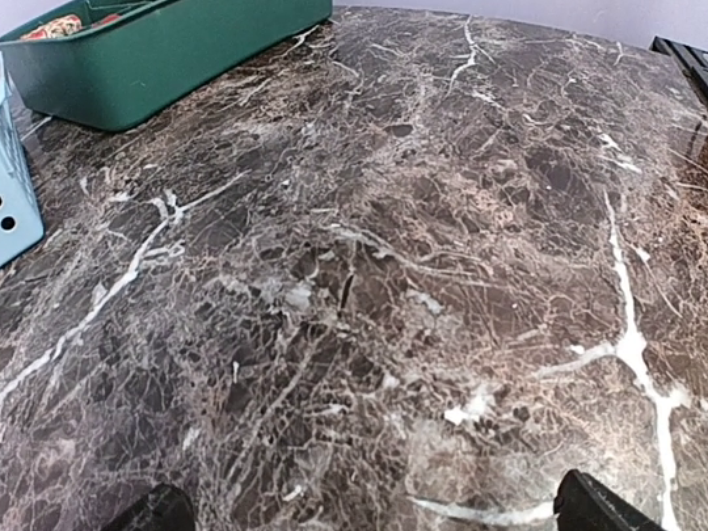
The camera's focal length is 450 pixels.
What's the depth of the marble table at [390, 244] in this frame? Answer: About 0.195 meters.
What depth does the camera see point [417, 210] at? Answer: About 0.209 meters.
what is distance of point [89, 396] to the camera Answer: About 0.149 meters.
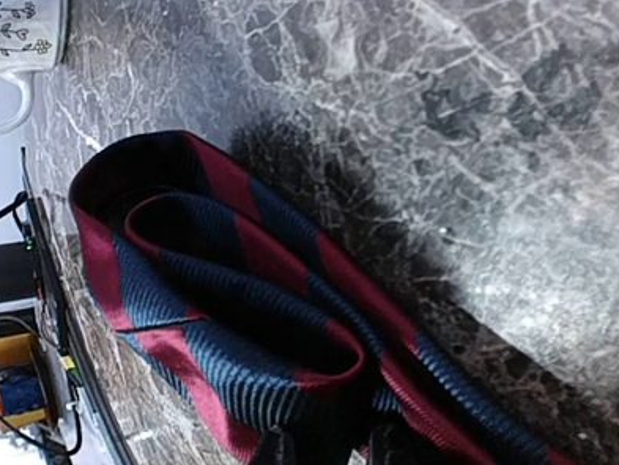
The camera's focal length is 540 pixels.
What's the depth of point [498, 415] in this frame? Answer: About 0.077 meters.
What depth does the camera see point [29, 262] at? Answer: About 0.516 meters.
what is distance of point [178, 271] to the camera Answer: About 0.103 meters.
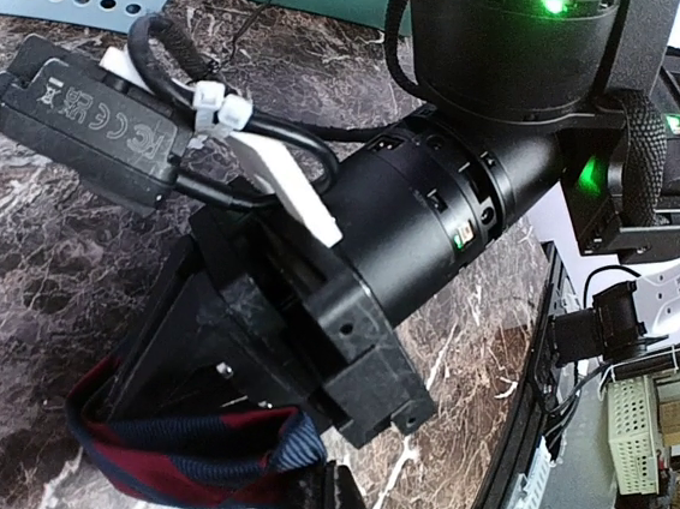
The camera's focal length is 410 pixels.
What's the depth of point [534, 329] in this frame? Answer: About 0.457 meters.
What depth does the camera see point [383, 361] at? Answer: About 0.094 meters.
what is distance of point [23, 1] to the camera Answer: About 0.137 meters.
